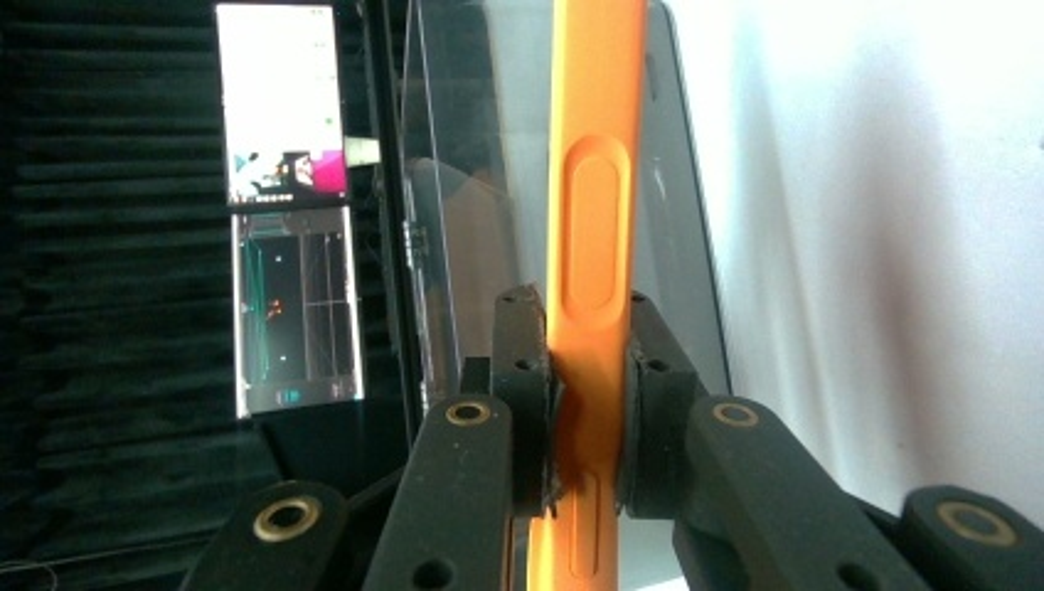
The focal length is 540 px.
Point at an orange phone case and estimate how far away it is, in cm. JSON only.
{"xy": [599, 28], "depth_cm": 7.7}
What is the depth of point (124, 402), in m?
2.015
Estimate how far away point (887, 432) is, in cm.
13.9
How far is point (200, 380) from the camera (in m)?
2.057
